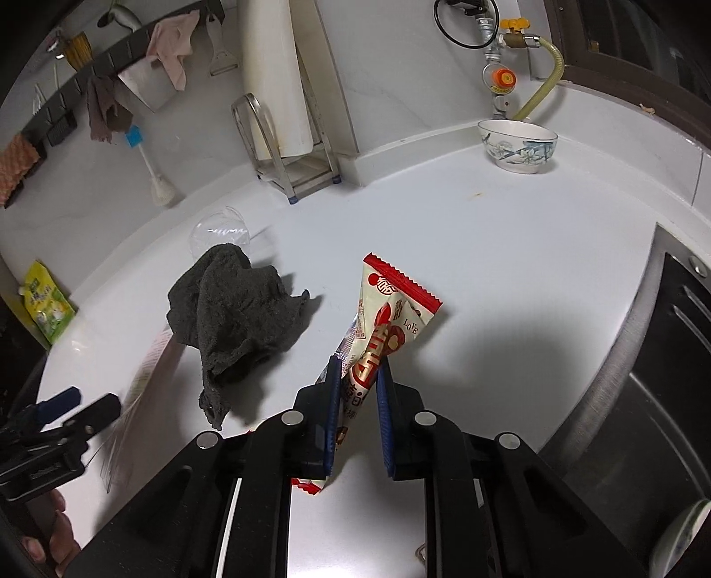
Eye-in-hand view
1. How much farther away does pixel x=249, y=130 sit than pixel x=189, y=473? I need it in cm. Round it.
36
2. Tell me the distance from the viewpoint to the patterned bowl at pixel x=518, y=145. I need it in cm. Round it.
25
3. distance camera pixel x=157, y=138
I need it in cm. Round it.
33
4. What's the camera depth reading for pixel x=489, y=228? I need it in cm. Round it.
23
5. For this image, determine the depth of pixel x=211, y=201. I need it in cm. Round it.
47
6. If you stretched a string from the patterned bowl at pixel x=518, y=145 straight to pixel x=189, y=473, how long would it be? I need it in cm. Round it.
39
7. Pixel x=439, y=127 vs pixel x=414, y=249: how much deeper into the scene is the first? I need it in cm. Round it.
12
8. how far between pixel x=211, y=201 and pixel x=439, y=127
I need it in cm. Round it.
44
